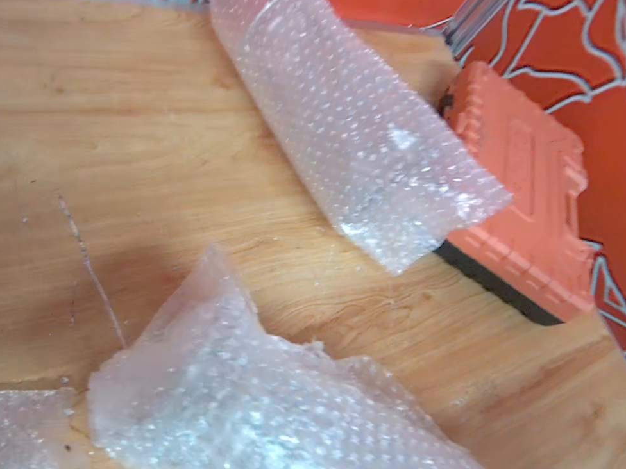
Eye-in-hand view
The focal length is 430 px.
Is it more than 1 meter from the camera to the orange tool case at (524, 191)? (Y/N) N
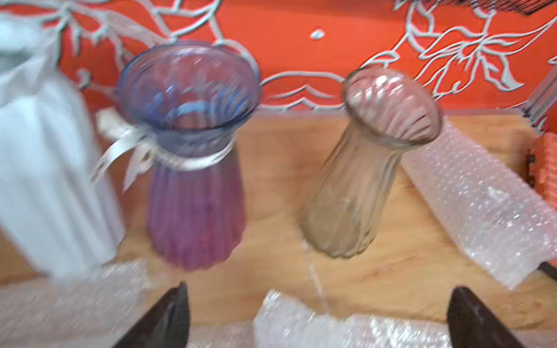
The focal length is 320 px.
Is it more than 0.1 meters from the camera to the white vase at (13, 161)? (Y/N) Y
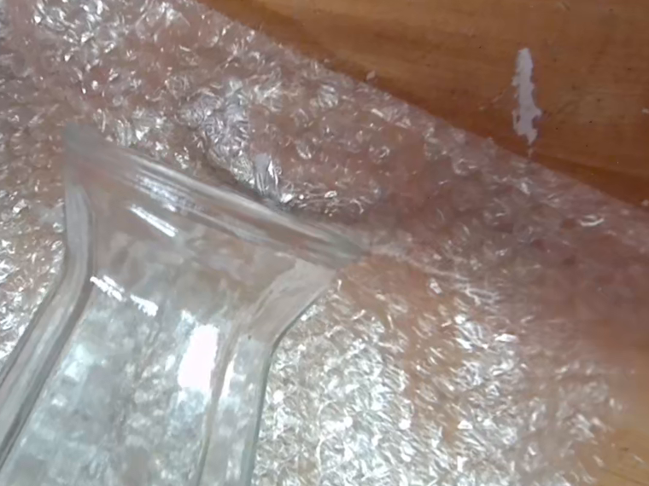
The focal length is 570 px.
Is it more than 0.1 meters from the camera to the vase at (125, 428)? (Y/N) Y
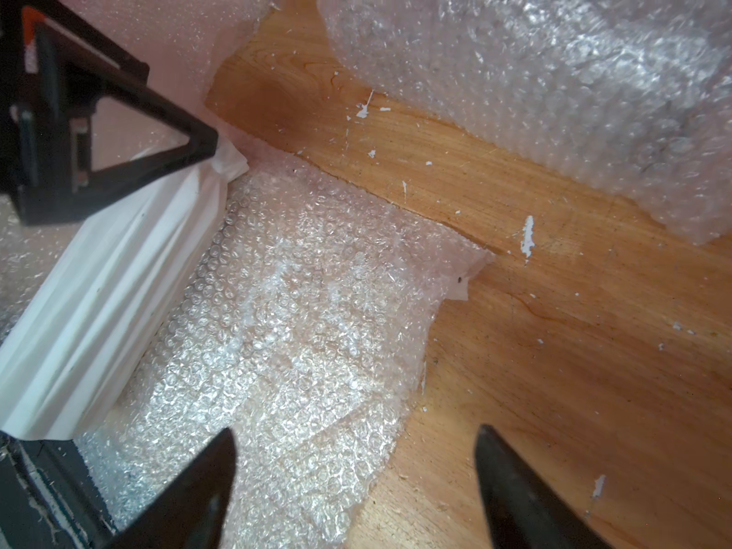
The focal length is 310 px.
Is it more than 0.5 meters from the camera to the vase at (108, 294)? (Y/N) N
